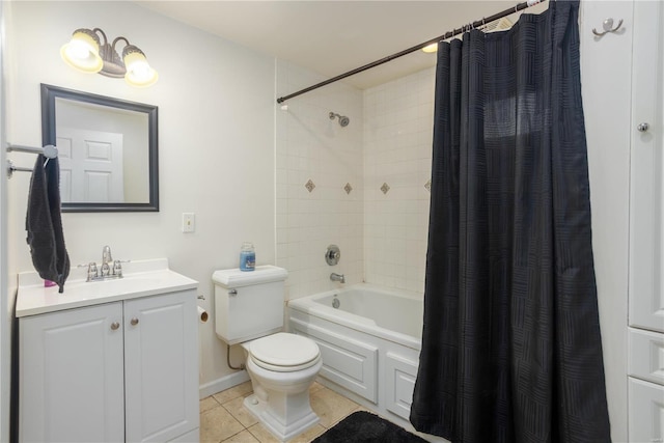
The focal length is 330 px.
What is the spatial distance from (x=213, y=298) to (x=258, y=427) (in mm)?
826

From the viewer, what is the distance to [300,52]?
2.42 metres

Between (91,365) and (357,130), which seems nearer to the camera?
(91,365)

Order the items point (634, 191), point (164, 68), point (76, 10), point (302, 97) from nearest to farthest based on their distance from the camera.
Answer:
1. point (634, 191)
2. point (76, 10)
3. point (164, 68)
4. point (302, 97)

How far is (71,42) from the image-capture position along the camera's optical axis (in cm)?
155

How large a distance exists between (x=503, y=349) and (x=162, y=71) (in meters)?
2.33

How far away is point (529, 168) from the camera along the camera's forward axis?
1328 millimetres

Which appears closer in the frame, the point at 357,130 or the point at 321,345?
the point at 321,345

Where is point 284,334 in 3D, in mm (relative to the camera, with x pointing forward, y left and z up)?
(2125, 302, -723)

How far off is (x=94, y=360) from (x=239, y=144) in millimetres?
1505

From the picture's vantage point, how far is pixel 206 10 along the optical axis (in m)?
1.92

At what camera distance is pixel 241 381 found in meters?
2.37

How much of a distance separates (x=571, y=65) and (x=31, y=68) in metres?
2.32

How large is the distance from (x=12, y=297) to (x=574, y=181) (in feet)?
7.06

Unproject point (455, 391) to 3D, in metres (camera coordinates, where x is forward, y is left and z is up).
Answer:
(1.52, -0.57, -0.78)

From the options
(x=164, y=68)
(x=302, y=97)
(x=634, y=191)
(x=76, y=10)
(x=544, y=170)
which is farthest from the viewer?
(x=302, y=97)

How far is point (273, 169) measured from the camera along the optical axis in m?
2.52

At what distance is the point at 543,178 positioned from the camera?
49.5 inches

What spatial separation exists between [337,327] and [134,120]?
176 centimetres

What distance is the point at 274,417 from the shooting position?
1887mm

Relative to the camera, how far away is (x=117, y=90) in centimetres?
182

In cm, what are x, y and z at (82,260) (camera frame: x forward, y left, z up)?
(170, 128, -20)
